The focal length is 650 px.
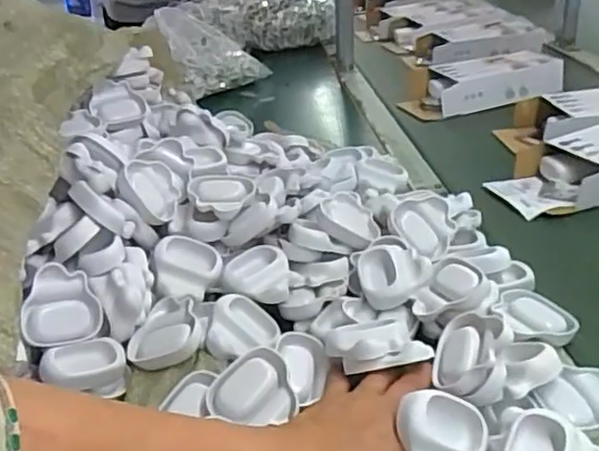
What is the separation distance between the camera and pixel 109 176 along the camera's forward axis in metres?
0.58

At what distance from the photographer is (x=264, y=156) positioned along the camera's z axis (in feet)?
2.39

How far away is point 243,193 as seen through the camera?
611 millimetres

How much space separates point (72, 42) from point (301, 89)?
0.54m

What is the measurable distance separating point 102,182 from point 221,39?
0.68 m

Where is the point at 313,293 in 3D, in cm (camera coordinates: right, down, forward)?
(1.2, 6.0, 58.0)

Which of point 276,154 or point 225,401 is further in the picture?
point 276,154

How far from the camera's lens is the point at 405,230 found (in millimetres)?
609

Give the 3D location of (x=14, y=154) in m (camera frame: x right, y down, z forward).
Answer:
(-0.216, -0.054, 0.487)

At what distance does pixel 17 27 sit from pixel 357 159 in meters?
0.40

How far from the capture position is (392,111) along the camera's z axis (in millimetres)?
1047

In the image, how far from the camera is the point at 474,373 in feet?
1.46

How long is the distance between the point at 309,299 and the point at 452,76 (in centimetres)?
57.7

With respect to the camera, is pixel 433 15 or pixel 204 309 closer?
pixel 204 309

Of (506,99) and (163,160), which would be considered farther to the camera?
(506,99)

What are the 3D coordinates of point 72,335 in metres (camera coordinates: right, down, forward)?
(-0.175, 0.084, 0.500)

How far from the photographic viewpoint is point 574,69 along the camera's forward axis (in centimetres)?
115.7

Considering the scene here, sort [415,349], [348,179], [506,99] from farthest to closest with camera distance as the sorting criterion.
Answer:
1. [506,99]
2. [348,179]
3. [415,349]

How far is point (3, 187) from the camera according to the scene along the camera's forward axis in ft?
1.54

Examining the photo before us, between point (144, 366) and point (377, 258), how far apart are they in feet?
0.72

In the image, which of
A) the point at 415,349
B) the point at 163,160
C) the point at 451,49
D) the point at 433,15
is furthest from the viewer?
the point at 433,15

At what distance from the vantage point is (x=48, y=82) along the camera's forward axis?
605mm
